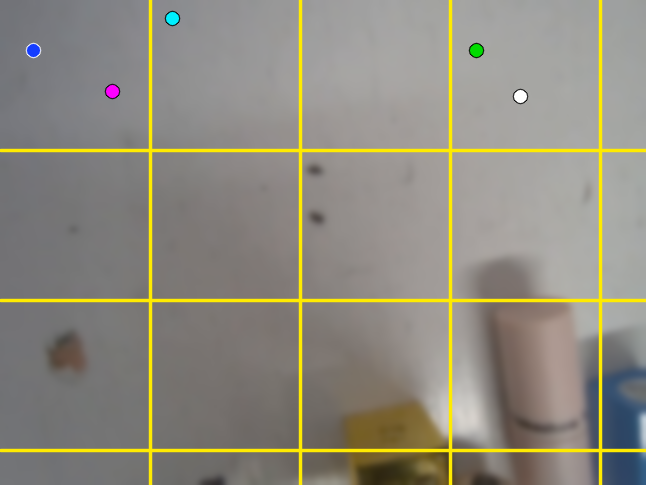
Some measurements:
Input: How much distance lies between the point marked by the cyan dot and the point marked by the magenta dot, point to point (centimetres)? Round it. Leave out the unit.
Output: 2
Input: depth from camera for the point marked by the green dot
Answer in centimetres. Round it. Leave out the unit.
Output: 10
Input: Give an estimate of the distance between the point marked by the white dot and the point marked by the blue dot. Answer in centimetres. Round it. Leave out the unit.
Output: 12
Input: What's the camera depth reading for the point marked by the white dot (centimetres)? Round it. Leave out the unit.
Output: 10
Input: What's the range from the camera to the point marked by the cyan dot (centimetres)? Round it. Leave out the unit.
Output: 9
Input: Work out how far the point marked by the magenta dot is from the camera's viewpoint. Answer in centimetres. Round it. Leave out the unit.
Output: 9
